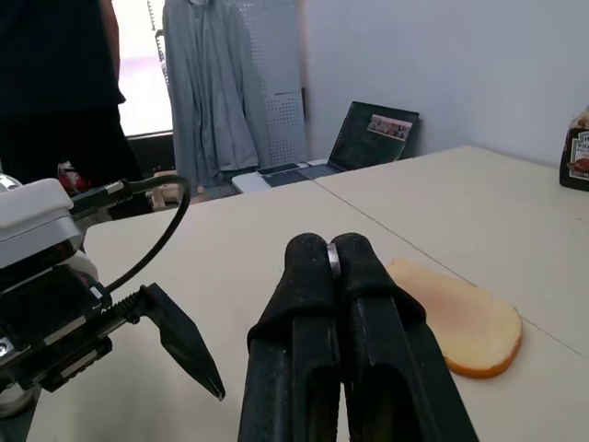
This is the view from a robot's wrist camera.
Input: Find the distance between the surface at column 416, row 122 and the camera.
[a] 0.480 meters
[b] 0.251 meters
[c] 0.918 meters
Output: c
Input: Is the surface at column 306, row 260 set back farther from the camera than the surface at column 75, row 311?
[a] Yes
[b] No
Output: b
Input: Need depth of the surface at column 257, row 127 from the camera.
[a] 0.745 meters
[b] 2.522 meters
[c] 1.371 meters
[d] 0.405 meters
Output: c
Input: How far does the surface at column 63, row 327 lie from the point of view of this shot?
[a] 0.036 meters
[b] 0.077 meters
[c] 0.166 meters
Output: c
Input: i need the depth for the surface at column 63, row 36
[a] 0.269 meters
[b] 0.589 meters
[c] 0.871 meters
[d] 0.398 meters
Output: c
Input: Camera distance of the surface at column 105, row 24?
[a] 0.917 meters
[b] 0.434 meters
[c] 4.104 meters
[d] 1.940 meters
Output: a
